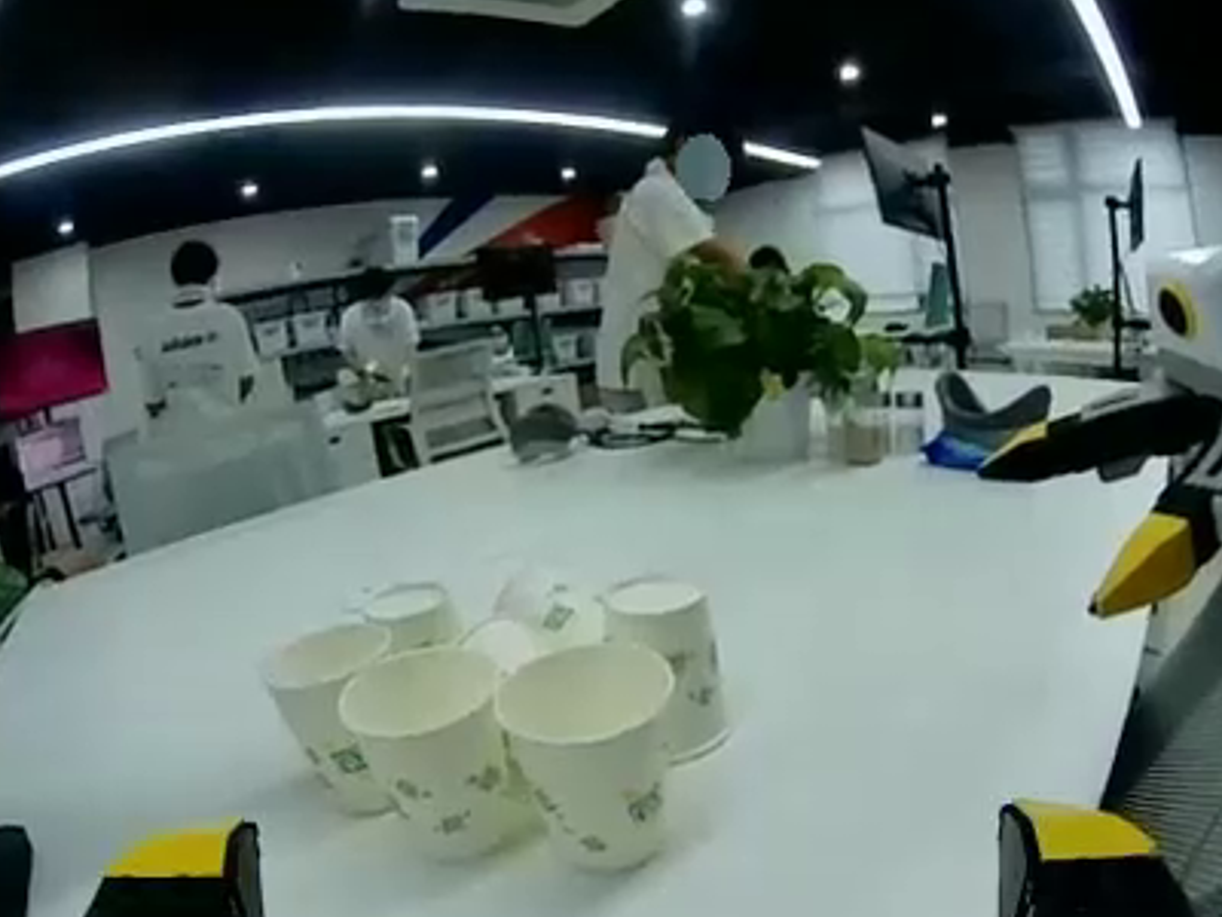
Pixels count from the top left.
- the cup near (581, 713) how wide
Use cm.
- 5.9 cm
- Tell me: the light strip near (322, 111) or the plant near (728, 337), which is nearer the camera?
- The plant
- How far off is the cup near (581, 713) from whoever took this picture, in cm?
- 28.3 cm
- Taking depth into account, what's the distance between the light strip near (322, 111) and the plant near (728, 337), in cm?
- 367.6 cm
